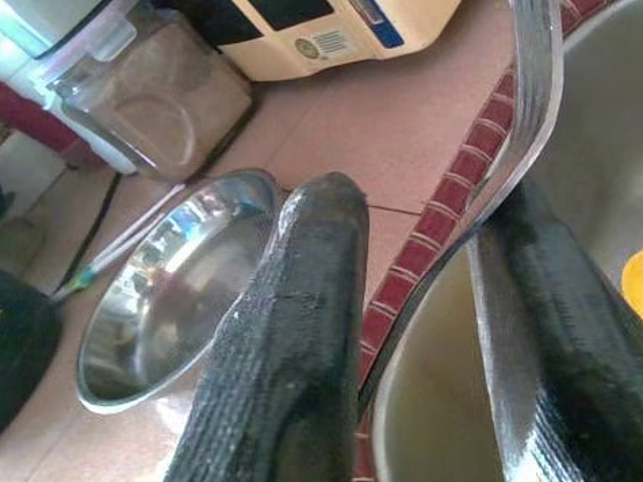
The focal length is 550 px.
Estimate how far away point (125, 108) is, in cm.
41.9
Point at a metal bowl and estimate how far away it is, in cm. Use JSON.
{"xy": [154, 322], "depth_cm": 35.6}
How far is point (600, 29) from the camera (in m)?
0.31
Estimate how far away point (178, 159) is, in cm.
44.7
